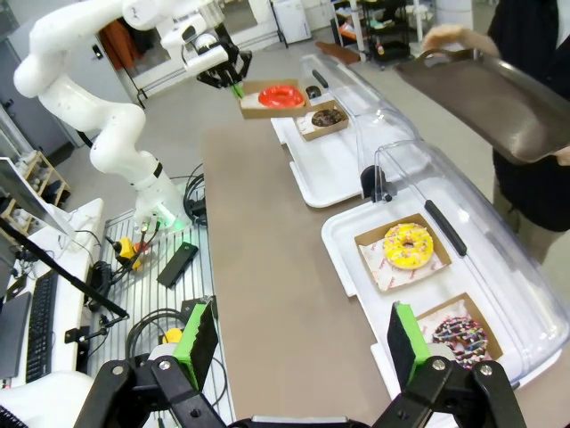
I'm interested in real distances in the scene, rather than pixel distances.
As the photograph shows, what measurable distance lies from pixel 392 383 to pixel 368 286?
0.607ft

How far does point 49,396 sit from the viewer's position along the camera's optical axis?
0.533 m

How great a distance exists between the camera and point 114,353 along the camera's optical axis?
0.780m

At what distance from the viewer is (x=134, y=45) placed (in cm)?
320.5

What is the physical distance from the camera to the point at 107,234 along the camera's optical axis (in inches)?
45.08

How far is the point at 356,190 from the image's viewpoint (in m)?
0.686

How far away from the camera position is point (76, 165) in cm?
318.1

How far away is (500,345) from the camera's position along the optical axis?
41.5 cm

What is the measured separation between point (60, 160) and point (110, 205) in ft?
6.683

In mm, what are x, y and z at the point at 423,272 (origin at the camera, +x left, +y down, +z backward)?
(-245, 91, -533)

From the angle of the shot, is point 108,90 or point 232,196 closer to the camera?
point 232,196

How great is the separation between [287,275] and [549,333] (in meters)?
0.512

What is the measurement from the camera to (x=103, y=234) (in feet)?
3.755

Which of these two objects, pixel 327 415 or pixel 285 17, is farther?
pixel 285 17

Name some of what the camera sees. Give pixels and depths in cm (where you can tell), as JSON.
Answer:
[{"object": "chocolate donut", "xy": [327, 117], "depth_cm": 89.0}, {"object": "red donut", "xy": [279, 96], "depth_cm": 61.8}, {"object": "tabletop", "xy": [267, 249], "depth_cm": 69.0}, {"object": "dark tray", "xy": [491, 85]}]

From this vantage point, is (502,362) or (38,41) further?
(38,41)

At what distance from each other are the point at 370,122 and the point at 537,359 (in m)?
0.531

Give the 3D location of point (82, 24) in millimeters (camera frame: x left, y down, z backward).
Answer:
(430, -416, -493)
